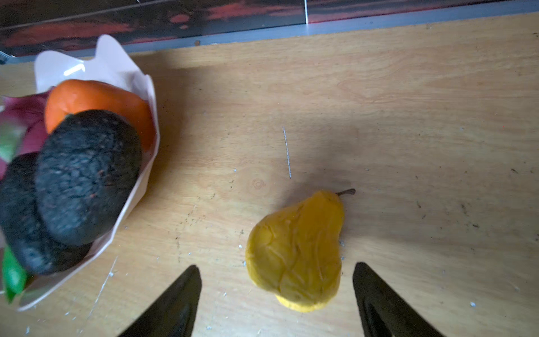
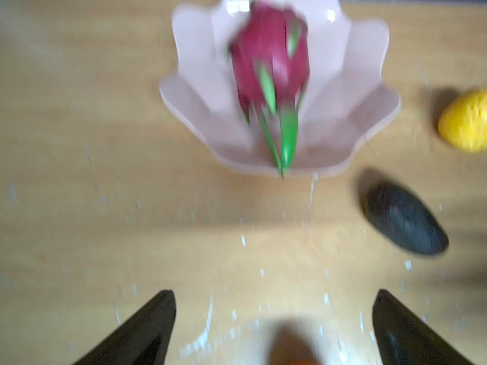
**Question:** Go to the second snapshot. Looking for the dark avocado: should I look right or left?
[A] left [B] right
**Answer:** B

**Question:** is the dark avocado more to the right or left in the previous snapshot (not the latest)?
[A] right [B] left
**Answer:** B

